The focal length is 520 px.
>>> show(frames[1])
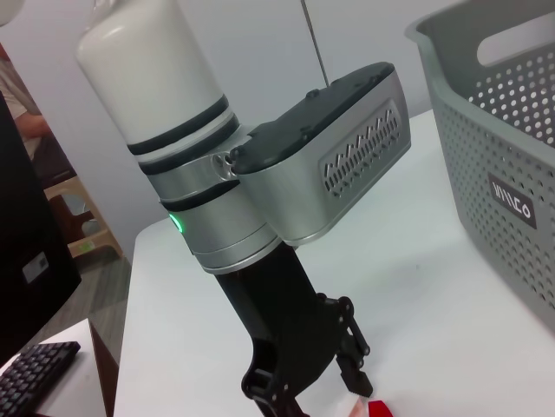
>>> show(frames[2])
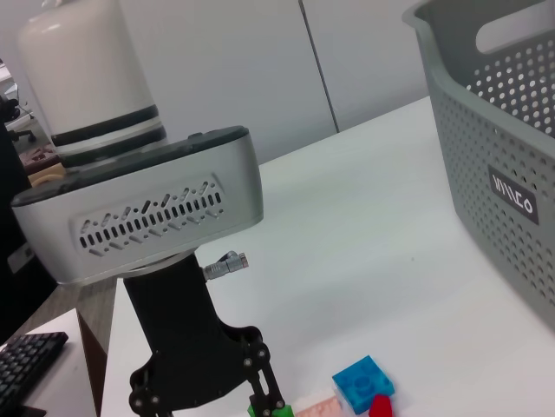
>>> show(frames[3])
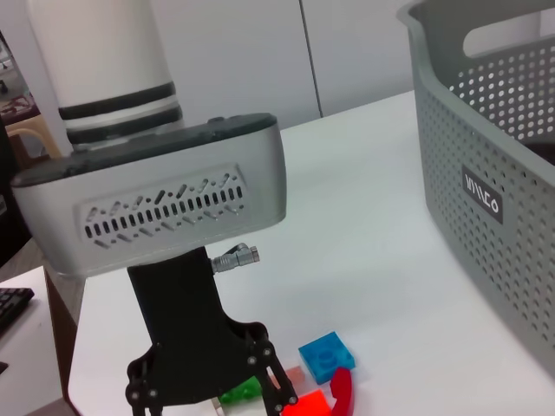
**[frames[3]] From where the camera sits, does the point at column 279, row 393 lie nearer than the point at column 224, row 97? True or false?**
True.

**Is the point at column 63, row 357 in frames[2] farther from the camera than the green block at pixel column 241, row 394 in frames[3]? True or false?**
True.

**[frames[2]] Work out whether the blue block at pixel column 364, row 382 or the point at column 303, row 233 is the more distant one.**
point at column 303, row 233

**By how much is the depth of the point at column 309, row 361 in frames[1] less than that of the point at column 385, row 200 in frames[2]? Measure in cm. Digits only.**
25.0

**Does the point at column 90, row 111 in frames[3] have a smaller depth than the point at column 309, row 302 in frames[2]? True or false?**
True.

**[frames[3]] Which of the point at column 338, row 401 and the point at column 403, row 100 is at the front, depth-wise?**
point at column 338, row 401

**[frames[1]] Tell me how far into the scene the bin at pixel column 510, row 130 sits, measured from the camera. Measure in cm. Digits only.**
30.9

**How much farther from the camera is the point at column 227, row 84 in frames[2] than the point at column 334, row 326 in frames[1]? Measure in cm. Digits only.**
41.6

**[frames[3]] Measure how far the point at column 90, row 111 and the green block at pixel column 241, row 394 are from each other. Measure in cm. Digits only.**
24.3

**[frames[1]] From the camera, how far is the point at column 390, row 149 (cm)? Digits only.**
27.9

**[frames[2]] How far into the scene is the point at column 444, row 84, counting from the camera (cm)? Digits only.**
37.2

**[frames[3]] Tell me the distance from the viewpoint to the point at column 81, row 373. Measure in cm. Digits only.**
44.8

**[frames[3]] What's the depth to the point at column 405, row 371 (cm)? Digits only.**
37.6

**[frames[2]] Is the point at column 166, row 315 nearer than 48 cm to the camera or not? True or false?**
True.

